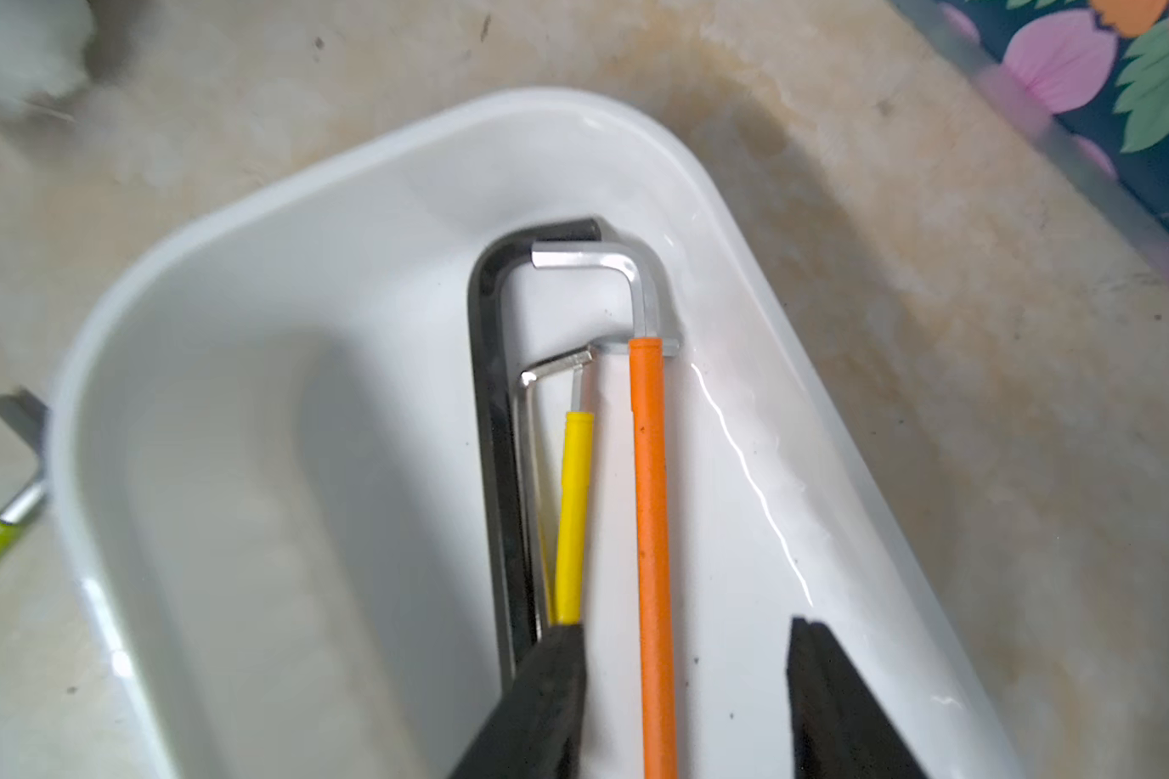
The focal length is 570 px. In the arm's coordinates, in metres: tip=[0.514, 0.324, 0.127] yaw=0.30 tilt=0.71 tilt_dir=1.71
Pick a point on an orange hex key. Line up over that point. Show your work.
Orange hex key: pixel (651, 539)
Going straight down, the gripper lands at: (623, 570)
Gap right in the picture ≈ 0.008 m
Gap up in the picture ≈ 0.010 m
Picture right, in the arm's axes = (cos(yaw), sin(yaw)) = (cos(0.30), sin(0.30)) = (0.955, 0.296)
Picture up, in the arm's axes = (-sin(yaw), cos(yaw)) = (-0.296, 0.955)
Move = gap right * picture right + gap up * picture up = 0.008 * (0.955, 0.296) + 0.010 * (-0.296, 0.955) = (0.005, 0.012) m
Target = tip + move = (0.514, 0.324) + (0.005, 0.012) = (0.519, 0.336) m
Distance to move = sqrt(0.005^2 + 0.012^2) = 0.013 m
Lined up before the move (within 0.02 m)? 0.013 < 0.02, so yes
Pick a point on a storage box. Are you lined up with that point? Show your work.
Storage box: pixel (271, 451)
Going straight down, the gripper lands at: (623, 570)
Gap right in the picture ≈ -0.114 m
Gap up in the picture ≈ 0.034 m
Picture right, in the arm's axes = (cos(yaw), sin(yaw)) = (cos(0.30), sin(0.30)) = (0.955, 0.296)
Picture up, in the arm's axes = (-sin(yaw), cos(yaw)) = (-0.296, 0.955)
Move = gap right * picture right + gap up * picture up = -0.114 * (0.955, 0.296) + 0.034 * (-0.296, 0.955) = (-0.119, -0.001) m
Target = tip + move = (0.514, 0.324) + (-0.119, -0.001) = (0.395, 0.323) m
Distance to move = sqrt((-0.119)^2 + (-0.001)^2) = 0.119 m
Lined up (within 0.02 m)? 0.119 >= 0.02, so no
